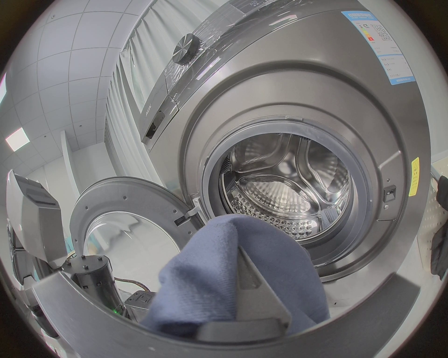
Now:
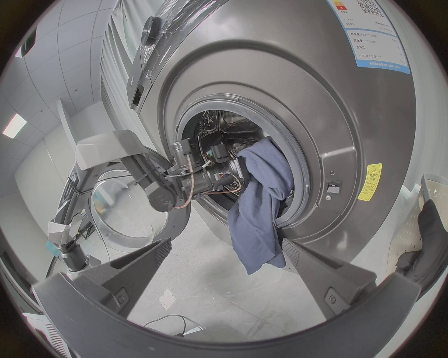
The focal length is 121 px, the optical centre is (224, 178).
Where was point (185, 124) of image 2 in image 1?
[221, 154]
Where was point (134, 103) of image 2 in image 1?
[148, 135]
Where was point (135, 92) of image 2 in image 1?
[150, 123]
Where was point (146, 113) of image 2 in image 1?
[162, 146]
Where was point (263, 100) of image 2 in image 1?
[325, 120]
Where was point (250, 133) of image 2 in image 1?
[268, 169]
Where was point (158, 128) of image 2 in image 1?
[176, 163]
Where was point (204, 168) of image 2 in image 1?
moved
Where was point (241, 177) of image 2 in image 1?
moved
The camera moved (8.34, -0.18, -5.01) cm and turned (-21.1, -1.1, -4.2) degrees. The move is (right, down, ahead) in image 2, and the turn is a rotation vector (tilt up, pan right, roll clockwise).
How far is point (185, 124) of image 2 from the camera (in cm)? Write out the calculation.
Match in image 1: (221, 154)
Lens distortion: too large to triangulate
Depth by eye ≈ 23.1 cm
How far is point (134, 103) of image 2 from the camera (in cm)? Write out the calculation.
Match in image 1: (148, 135)
Lens distortion: too large to triangulate
Depth by eye ≈ 29.1 cm
